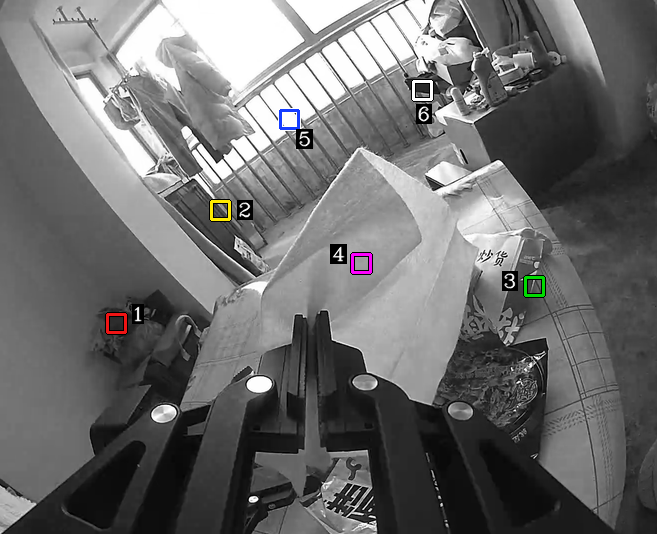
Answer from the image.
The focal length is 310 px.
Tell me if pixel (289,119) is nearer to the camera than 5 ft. No
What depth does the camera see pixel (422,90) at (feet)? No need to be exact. About 5 ft
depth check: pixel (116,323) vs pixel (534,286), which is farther Pixel (116,323)
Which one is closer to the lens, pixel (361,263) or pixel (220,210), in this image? Pixel (361,263)
